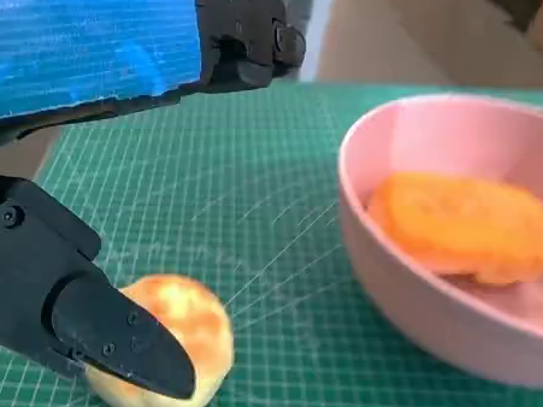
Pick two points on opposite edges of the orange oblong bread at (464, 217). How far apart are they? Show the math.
True span ≈ 6.3 cm
Edge pixels: (453, 274), (472, 177)
Span in the image = √((472 - 453)² + (274 - 177)²) = 99 px
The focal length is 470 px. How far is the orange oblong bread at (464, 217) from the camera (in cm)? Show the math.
Depth = focal length · true span / span in the image = 470 · 6.3 / 99 = 29.9 cm
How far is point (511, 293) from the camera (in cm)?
29.9
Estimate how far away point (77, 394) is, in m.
0.25
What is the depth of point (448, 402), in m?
0.25
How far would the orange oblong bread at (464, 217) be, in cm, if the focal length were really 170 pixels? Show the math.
Depth = focal length · true span / span in the image = 170 · 6.3 / 99 = 10.8 cm
